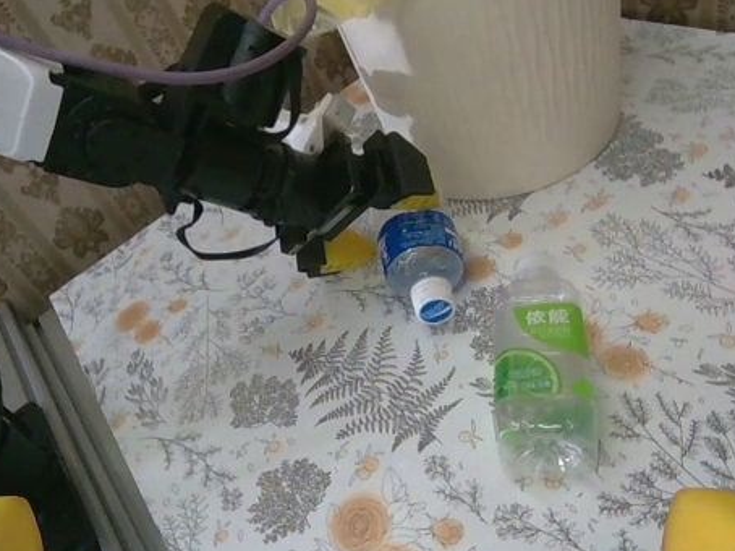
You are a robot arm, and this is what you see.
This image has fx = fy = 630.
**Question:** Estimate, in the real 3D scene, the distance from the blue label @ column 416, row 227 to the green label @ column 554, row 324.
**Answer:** 14.4 centimeters.

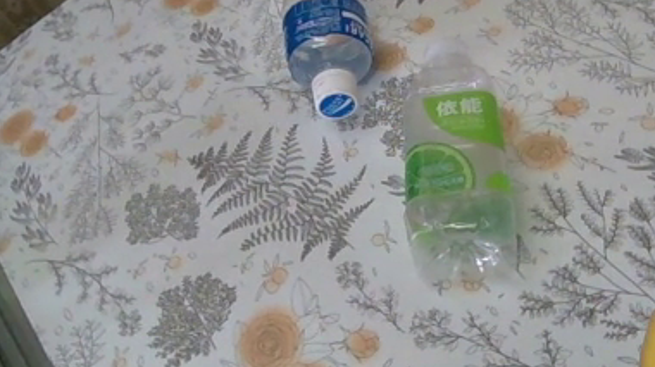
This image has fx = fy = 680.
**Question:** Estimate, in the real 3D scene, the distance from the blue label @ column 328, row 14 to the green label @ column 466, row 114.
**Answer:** 13.8 centimeters.

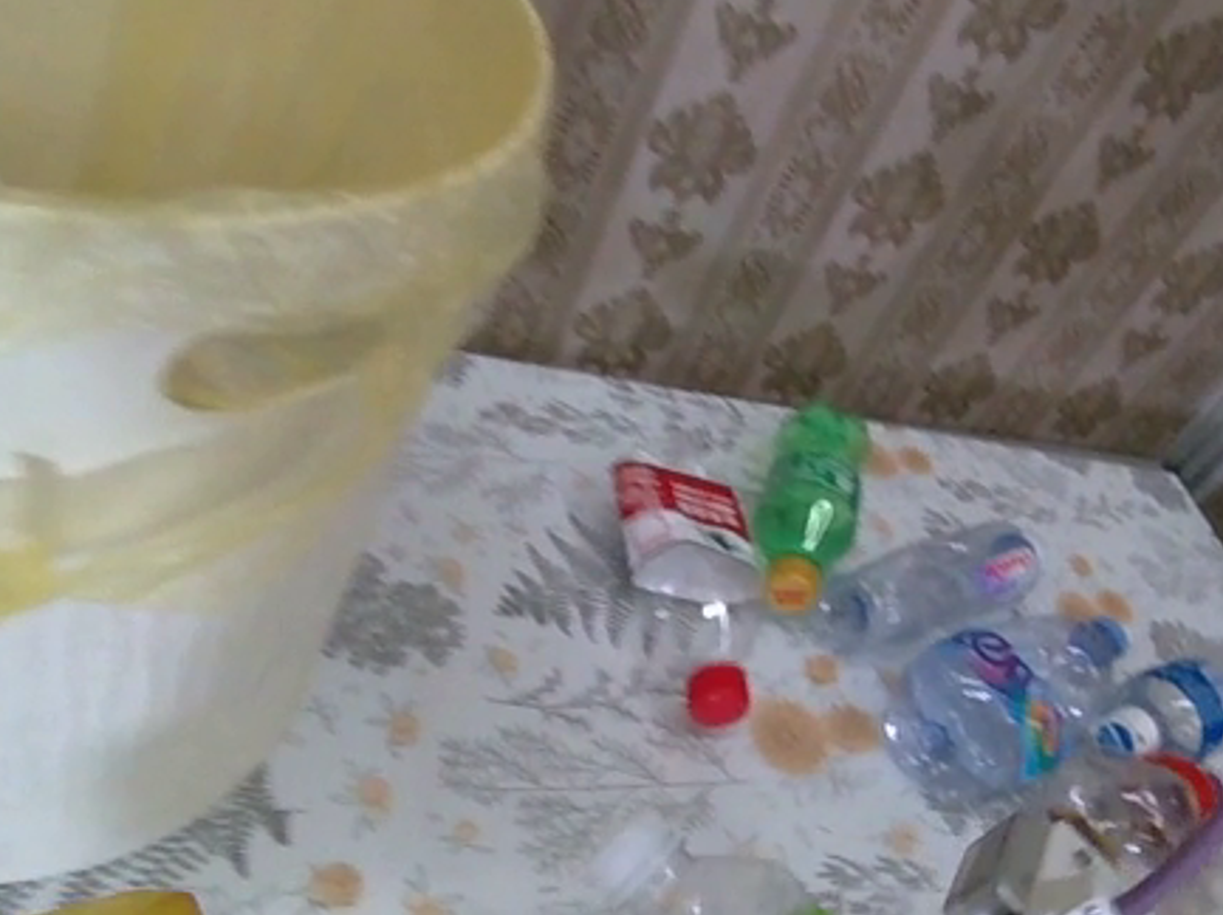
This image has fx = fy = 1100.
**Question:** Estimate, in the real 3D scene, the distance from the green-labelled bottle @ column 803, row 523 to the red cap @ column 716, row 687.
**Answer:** 13.3 centimeters.

